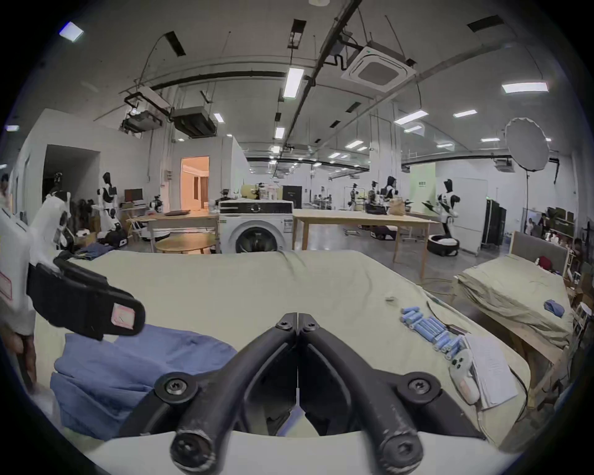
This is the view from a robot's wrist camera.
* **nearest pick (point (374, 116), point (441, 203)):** Point (441, 203)
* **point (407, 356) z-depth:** 0.28 metres
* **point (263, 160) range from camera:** 7.94 metres
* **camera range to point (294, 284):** 0.63 metres
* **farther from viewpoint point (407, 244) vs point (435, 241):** Point (407, 244)
